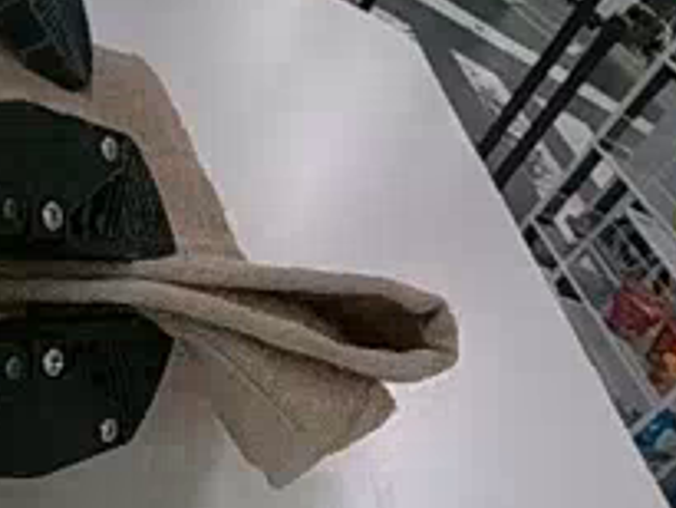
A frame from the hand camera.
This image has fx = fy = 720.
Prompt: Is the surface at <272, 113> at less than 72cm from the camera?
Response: yes

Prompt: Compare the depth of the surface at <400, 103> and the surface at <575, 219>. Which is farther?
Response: I think the surface at <575, 219>.

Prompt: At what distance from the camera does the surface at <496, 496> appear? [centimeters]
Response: Its depth is about 35.1cm.

